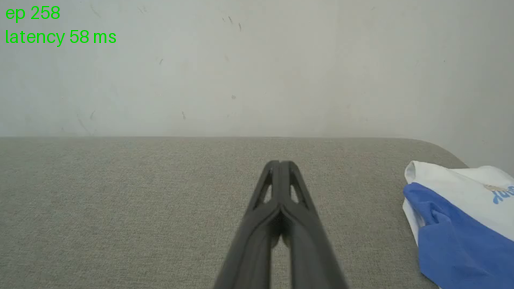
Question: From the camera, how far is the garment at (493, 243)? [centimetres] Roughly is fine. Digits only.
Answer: 23

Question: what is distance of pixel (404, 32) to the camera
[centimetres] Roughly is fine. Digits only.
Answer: 50

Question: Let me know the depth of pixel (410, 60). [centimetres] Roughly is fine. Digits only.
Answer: 53

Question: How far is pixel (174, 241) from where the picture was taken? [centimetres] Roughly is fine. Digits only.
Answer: 27

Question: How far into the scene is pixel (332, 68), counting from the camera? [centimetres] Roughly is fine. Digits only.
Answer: 55

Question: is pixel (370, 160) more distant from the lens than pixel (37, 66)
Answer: no

